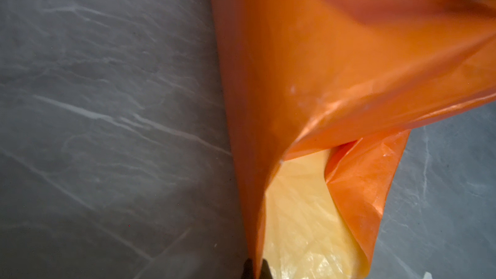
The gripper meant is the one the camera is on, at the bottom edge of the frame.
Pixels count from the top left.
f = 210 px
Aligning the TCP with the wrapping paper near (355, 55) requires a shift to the right.
